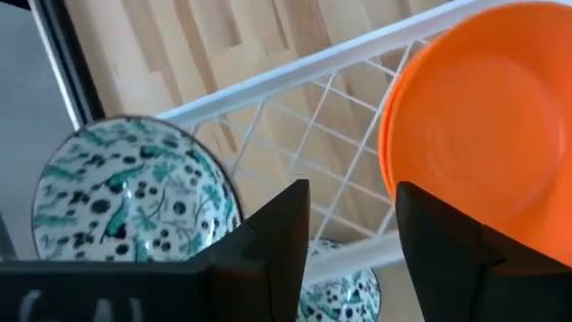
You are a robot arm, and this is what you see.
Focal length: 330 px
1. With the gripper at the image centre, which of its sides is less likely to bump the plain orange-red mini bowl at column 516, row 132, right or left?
Left.
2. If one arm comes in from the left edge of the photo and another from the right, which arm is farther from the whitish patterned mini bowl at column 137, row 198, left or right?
Right.
